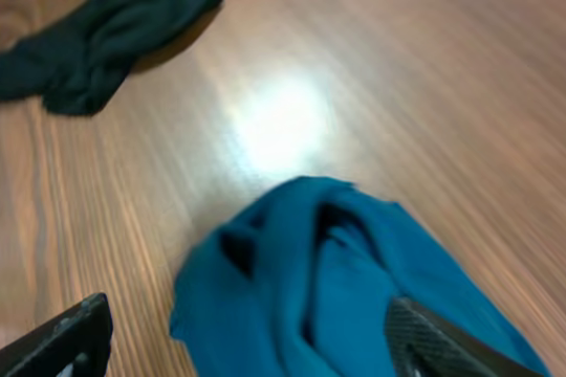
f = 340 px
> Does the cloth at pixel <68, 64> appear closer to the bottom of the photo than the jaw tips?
no
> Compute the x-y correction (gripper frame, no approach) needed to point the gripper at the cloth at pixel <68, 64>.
239 mm to the left, 36 mm up
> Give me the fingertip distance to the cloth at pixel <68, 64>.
449 mm
